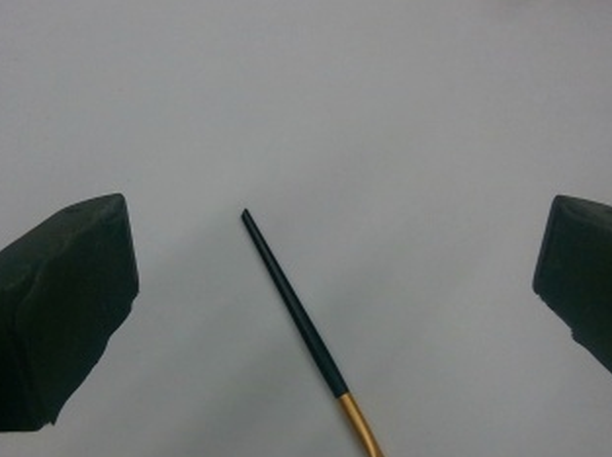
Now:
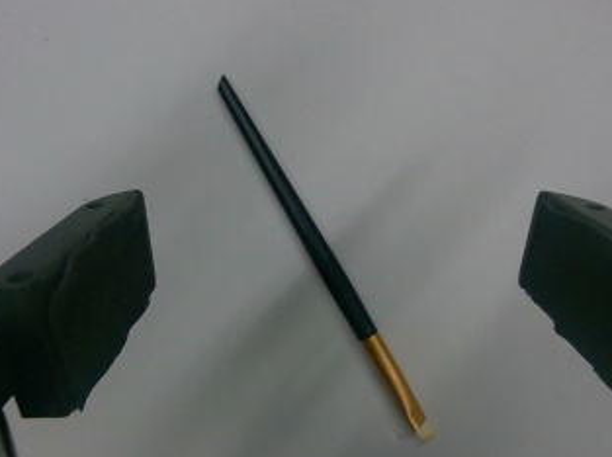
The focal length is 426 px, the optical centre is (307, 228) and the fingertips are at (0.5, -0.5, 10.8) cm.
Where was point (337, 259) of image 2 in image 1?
[316, 330]
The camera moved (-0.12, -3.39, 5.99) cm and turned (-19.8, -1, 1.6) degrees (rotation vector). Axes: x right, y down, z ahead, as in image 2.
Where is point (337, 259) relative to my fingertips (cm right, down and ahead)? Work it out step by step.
Same point in image 1: (316, 330)
Lens distortion: small
Corrected for the turn = (316, 330) rotated by (19.8, 1, -1.6) degrees = (324, 180)
Shift in y = 180 - 259 = -79 px
Pixels from centre = 180 - 228 = -48 px
Depth = (focal length × move down - pixels from centre × move ahead) / shift = (426 × (-3.39) - (-48) × 5.99) / (-79) = (-1444.14 - (-287.52)) / (-79) = -1156.62 / (-79) = 14.6 cm
Right of the camera = (x - centre x) × depth / focal length = (337 - 307) × 14.6 / 426 = 1.0 cm
Down from the camera = (y - centre y) × depth / focal length = (259 - 228) × 14.6 / 426 = 1.1 cm
Offset = (right, down, depth) - fingertips = (1.0, 1.1, 14.6) - (0.5, -0.5, 10.8) = (0.5, 1.6, 3.8) cm
Is that point where the fingertips would close? no
